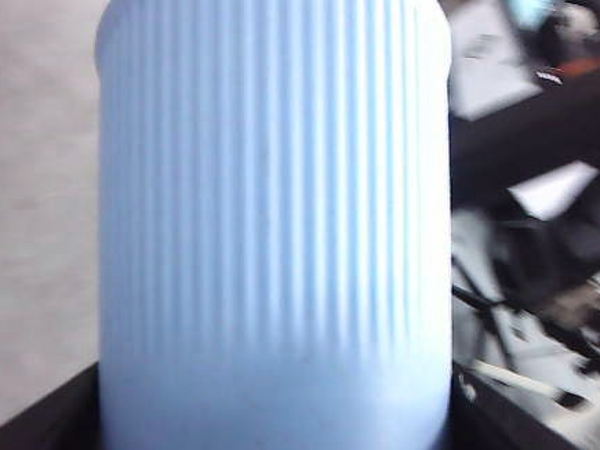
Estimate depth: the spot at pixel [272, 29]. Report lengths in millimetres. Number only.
90
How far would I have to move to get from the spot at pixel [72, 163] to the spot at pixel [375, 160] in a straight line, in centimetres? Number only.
41.3
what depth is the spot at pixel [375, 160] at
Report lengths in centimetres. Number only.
9.3
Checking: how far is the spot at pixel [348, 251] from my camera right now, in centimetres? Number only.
9.0
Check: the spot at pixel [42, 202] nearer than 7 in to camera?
no
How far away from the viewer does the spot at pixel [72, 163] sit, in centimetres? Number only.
46.2
